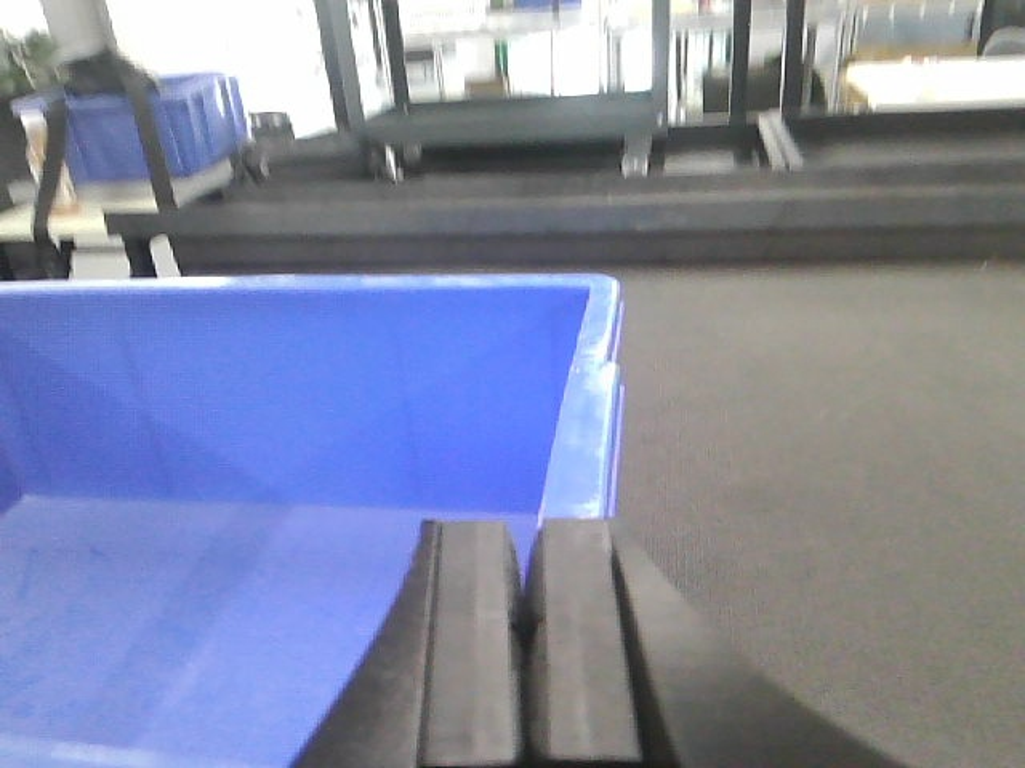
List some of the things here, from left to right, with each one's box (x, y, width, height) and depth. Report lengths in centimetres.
- blue plastic bin: [0, 277, 620, 491], 57.5 cm
- blue plastic bin: [13, 74, 235, 110], 168.3 cm

